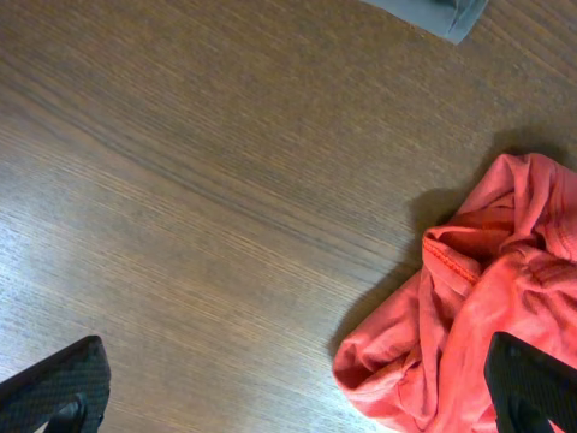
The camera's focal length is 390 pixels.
Query: Would a 6 cm advance of the TCP along its approach vector fall short of the red fabric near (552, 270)?
Result: yes
Query: Should the TCP slide left or right to align with the red fabric?
Result: right
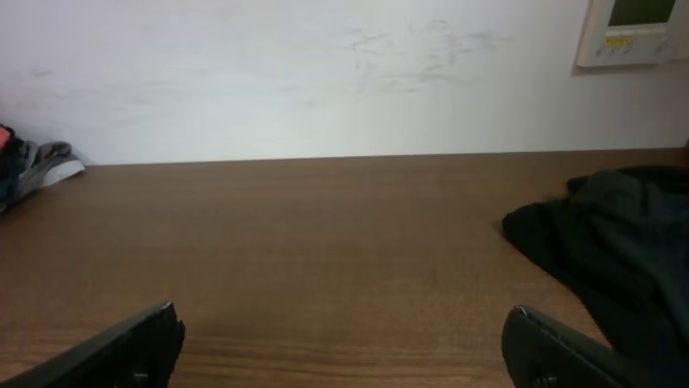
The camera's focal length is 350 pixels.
Query: Would a 20 cm advance of the TCP along its approach vector fall short of the cloth near (604, 237)?
Result: yes
Query: Should the TCP slide left or right to align with the cloth near (604, 237)?
Result: right
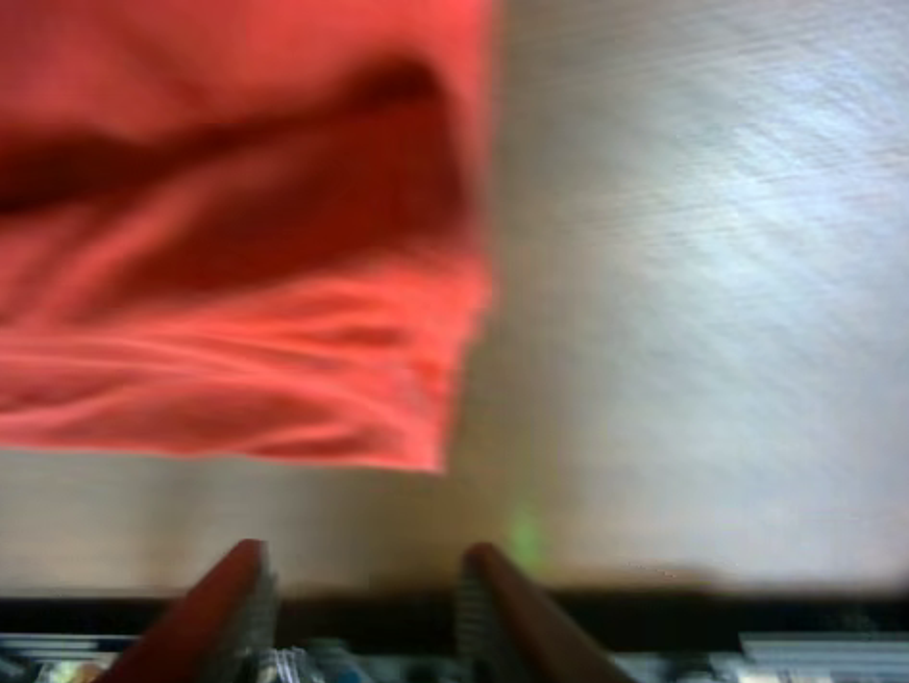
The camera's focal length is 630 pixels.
Query: Would a 4 cm advance of the TCP along its approach vector fall short of the red fabric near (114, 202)?
Result: yes
Query: Should the TCP slide left or right to align with the red fabric?
Result: left
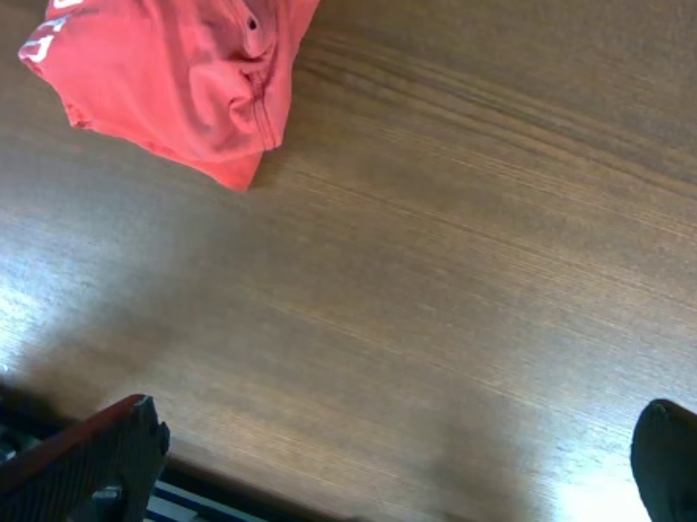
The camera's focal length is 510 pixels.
Query: Would a 61 cm advance of the TCP along its approach vector fall short of the red fabric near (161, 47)?
Result: no
Query: Should the TCP slide left or right to align with the red fabric?
Result: left
